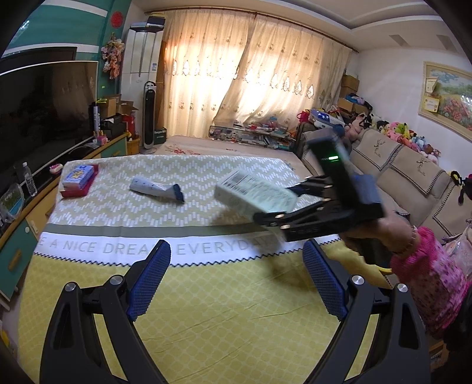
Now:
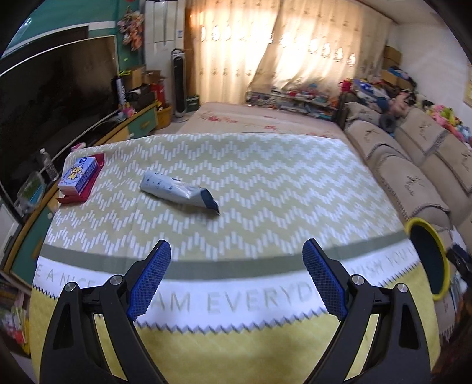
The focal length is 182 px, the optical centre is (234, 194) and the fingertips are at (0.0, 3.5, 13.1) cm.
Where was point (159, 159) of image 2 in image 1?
[142, 171]
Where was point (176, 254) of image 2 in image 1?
[156, 224]
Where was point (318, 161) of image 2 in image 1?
[257, 173]
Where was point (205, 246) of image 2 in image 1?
[175, 219]
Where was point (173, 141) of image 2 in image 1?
[152, 159]
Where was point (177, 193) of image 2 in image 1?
[157, 188]
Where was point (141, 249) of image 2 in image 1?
[132, 222]
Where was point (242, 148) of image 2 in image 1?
[201, 165]
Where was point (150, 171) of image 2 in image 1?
[136, 177]
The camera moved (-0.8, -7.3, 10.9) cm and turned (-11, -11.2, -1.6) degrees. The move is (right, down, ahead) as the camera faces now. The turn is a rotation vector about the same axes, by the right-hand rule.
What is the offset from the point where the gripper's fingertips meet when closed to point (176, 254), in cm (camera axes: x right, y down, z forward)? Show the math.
Match in image 1: (156, 224)
Lens distortion: small
Without the rotation = (156, 224) rotated by (11, 11.2, 1.6) degrees = (196, 186)
Shift in y = 186 - 254 = -68 px
Pixels from centre = 186 - 194 = -8 px
Depth = (focal length * move down - pixels from centre * move ahead) / shift = (182 * (-7.3) - (-8) * 10.9) / (-68) = (-1328.6 - (-87.2)) / (-68) = -1241.4 / (-68) = 18.3 cm
Right of the camera: about -6.2 cm
Down from the camera: about 6.4 cm
From the fingertips = (right, down, depth) - fingertips = (-6.2, 6.4, 18.3) - (0.0, 3.5, 13.1) = (-6.2, 2.9, 5.2) cm
Between the fingers? no
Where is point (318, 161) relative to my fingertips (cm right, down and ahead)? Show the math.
Match in image 1: (257, 173)
Lens distortion: too large to triangulate
Depth: about 30.8 cm
Right of the camera: about 15.5 cm
Down from the camera: about -6.2 cm
From the fingertips = (right, down, depth) - fingertips = (15.5, -6.2, 30.8) - (0.0, 3.5, 13.1) = (15.5, -9.7, 17.7) cm
Between the fingers? no
